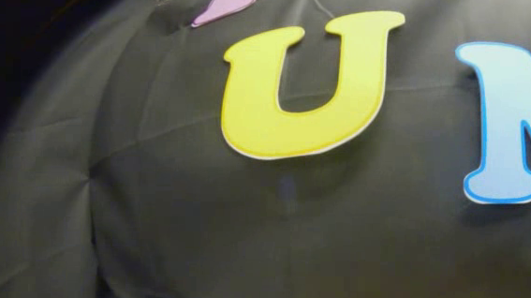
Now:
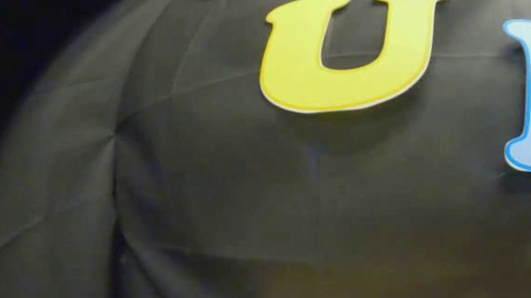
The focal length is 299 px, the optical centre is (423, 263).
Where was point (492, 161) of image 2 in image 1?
[454, 194]
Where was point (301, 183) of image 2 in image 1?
[270, 228]
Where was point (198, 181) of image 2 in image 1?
[173, 228]
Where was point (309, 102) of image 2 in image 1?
[270, 148]
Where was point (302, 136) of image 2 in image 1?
[269, 180]
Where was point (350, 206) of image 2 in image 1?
[320, 249]
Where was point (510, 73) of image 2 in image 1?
[466, 102]
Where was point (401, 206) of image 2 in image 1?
[368, 246]
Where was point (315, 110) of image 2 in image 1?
[276, 156]
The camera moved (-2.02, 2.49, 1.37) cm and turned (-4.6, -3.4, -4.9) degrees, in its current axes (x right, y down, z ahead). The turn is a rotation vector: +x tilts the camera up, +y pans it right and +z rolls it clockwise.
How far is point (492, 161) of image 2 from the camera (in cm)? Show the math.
Same point in image 1: (454, 194)
Lens distortion: too large to triangulate
Estimated depth ≈ 41.7 cm
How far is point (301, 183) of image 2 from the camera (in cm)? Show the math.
Same point in image 1: (270, 228)
Lens distortion: too large to triangulate
Estimated depth ≈ 43.9 cm
